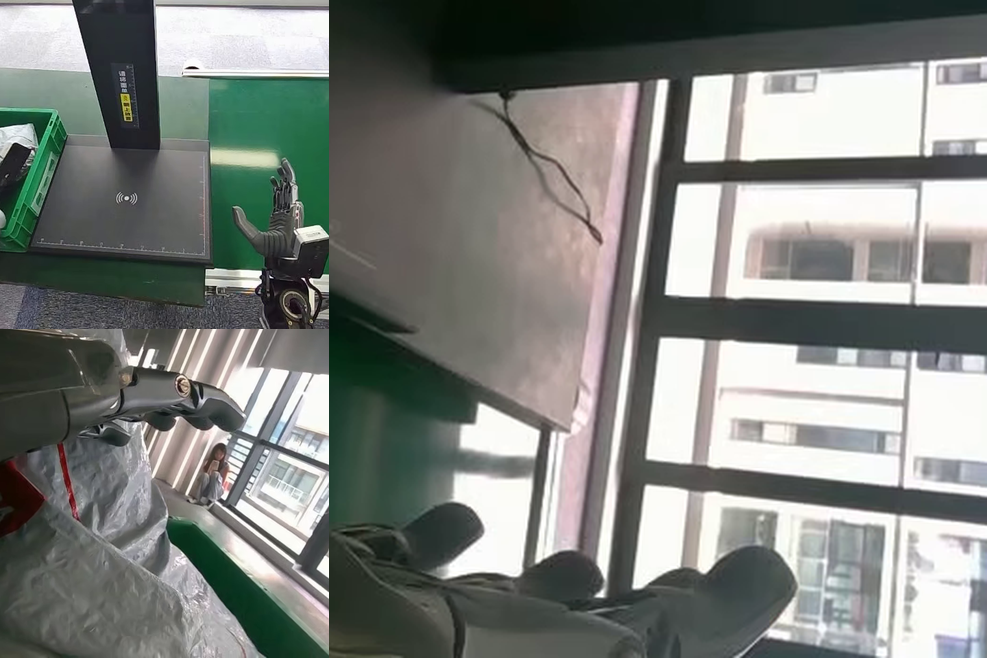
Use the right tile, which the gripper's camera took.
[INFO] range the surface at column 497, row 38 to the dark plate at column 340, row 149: 11.8 cm
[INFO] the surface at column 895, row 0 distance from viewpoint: 39.3 cm
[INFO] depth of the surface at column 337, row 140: 37.6 cm
